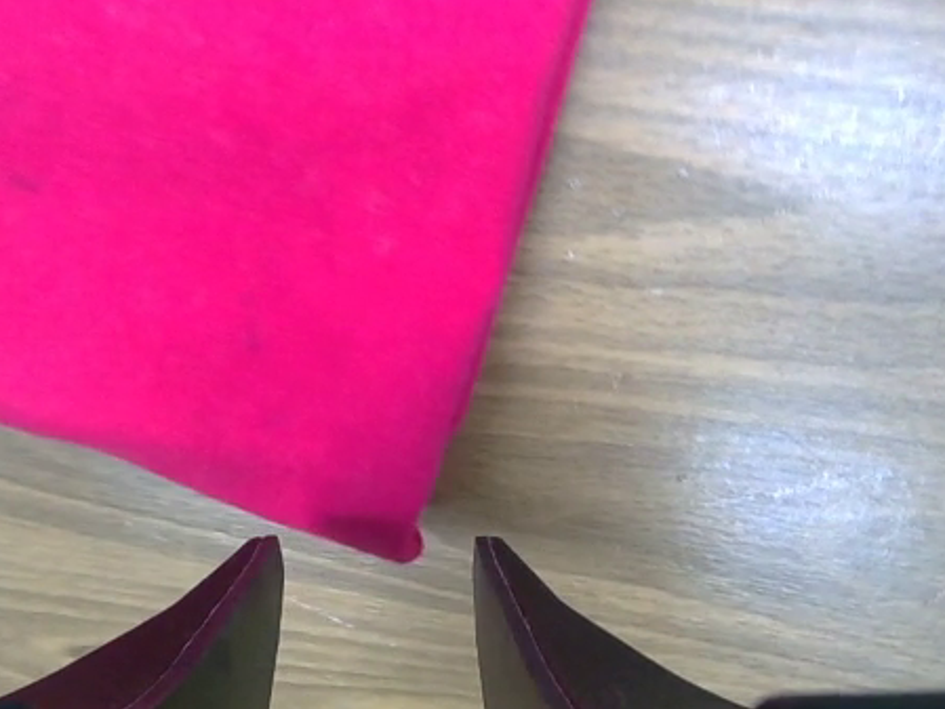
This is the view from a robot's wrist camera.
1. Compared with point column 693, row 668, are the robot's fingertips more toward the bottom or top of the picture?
top
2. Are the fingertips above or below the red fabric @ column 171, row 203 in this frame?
below
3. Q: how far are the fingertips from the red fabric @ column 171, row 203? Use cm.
8.4
